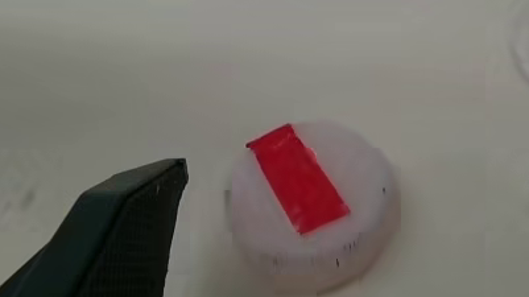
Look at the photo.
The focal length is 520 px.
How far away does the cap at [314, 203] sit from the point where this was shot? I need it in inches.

4.2 in.

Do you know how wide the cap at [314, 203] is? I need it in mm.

37 mm.

